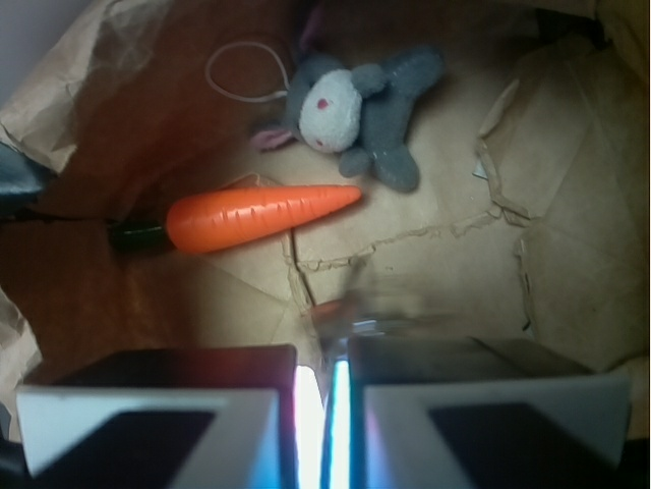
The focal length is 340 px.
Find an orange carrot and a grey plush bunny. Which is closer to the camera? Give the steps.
Orange carrot: pixel (214, 221), depth ~ 16.0 cm
Grey plush bunny: pixel (351, 112), depth ~ 13.1 cm
Comparison: 13.1 < 16.0
Closer: grey plush bunny
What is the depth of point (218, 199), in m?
0.161
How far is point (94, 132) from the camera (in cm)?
11.8
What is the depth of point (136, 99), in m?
0.120
